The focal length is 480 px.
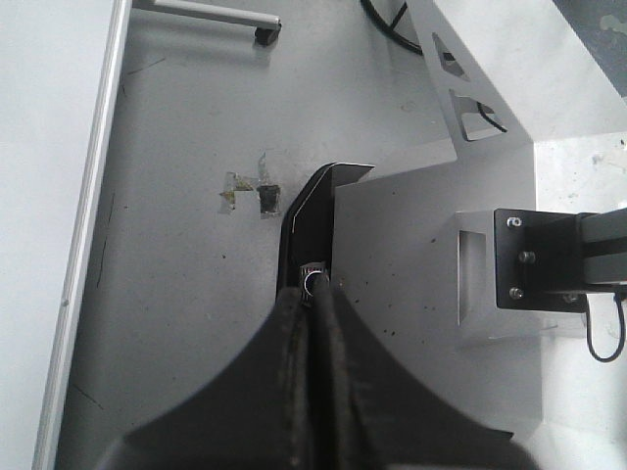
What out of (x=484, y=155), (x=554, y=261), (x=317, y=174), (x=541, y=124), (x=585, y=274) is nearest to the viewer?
(x=585, y=274)

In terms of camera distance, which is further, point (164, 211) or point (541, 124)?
point (164, 211)

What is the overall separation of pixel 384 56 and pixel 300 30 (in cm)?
21.9

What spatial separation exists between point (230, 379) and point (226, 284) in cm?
98.5

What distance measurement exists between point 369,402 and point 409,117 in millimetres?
1167

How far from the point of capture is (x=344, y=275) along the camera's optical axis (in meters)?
0.836

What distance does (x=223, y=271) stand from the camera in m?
1.043

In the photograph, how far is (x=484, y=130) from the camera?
1.792ft

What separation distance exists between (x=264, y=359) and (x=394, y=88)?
1.177m

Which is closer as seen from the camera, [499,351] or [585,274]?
[585,274]

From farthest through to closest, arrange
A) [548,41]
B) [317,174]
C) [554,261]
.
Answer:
[317,174], [548,41], [554,261]

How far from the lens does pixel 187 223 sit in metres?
1.055

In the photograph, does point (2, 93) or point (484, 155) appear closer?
point (2, 93)

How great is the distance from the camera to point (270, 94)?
1145mm

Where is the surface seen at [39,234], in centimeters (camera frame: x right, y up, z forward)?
(-20.3, -1.6, 35.8)

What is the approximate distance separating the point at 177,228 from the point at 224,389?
1016 millimetres

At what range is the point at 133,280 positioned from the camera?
1013 mm

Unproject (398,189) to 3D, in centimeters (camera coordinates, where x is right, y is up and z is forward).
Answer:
(12.4, 3.5, 70.6)

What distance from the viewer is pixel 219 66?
1.140 metres

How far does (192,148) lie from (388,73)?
514mm

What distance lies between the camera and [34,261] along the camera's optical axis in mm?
354

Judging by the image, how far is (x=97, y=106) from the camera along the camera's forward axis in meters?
0.406

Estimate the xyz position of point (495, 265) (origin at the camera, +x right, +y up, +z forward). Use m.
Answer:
(0.132, -0.038, 0.351)
